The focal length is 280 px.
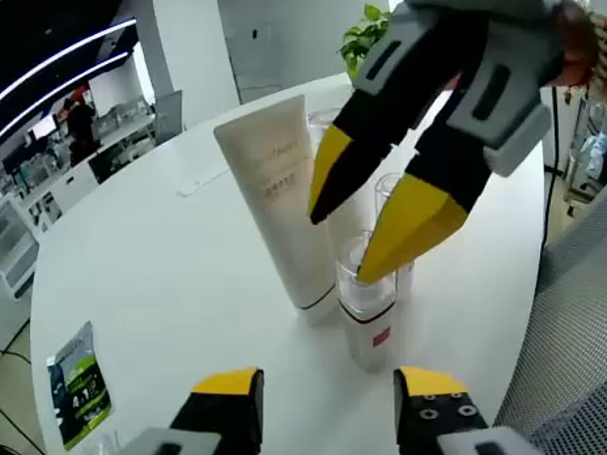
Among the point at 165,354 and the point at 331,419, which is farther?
the point at 165,354

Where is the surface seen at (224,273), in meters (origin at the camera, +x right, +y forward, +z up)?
(-0.096, 0.321, -0.055)

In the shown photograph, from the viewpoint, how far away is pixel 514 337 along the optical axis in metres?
0.177

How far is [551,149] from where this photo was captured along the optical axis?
156.8cm

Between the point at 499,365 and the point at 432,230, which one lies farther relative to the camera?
the point at 499,365

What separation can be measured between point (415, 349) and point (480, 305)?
81mm

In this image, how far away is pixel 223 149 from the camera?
5.37 inches

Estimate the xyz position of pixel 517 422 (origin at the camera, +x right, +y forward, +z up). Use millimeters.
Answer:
(158, 119, -146)

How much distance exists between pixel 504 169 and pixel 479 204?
312mm

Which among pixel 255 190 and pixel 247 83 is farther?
pixel 247 83

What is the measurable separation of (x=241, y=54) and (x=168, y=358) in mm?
3972

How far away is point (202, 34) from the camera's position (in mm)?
2272

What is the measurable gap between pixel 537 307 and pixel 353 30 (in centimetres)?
117.6

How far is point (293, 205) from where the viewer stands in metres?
0.170

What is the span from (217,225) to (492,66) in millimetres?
394

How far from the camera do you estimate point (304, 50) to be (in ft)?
8.786

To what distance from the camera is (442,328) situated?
0.683 feet

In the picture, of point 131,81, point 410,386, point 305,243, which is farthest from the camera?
point 131,81

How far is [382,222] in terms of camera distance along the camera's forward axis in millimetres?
96

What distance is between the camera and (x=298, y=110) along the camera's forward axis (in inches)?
6.07

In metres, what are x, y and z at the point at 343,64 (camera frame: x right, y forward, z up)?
(0.374, 2.513, 1.716)

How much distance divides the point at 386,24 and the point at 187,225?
1036mm

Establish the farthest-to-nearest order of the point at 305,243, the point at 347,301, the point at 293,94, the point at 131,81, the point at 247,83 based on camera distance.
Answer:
the point at 131,81
the point at 247,83
the point at 293,94
the point at 305,243
the point at 347,301
